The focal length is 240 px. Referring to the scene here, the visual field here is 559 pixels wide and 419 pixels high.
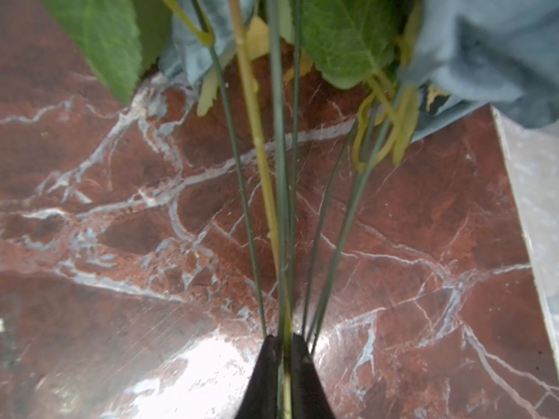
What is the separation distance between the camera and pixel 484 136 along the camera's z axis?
0.121 metres

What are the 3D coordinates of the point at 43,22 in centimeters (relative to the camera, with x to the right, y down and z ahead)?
(-9.3, -6.9, 9.4)

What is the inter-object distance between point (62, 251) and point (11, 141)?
0.149 ft

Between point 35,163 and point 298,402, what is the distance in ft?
0.421

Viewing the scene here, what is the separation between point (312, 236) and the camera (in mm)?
112

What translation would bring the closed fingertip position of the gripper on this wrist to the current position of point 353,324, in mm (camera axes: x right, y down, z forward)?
(38, 4, 25)

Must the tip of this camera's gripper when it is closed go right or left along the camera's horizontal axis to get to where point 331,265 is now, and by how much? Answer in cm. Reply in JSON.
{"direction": "right", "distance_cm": 2.6}

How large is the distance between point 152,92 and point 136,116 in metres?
0.012

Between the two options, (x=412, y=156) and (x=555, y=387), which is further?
(x=555, y=387)

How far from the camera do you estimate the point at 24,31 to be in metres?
0.093

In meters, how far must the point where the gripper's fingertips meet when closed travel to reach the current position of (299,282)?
0.028

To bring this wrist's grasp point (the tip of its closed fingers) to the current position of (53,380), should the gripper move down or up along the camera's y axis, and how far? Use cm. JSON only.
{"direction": "down", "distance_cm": 2.0}

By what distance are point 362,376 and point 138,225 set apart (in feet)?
0.425

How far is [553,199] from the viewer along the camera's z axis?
0.438ft

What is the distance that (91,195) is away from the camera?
10.0cm

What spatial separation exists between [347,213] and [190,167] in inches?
2.96

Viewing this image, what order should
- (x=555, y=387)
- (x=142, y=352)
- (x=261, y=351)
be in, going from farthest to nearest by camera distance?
(x=555, y=387), (x=142, y=352), (x=261, y=351)

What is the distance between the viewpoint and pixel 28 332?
0.101m

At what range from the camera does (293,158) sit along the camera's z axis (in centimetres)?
10.8

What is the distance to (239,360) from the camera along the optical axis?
11.3cm

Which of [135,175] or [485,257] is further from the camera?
[485,257]

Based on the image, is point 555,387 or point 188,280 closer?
point 188,280

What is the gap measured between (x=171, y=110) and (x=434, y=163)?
0.416 feet

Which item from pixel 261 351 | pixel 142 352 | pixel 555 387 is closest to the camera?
pixel 261 351

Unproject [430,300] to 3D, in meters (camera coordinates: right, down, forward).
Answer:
(0.080, 0.045, 0.123)

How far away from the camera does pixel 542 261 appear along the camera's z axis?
132 mm

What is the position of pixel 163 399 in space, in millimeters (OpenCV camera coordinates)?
(-54, 83, 110)
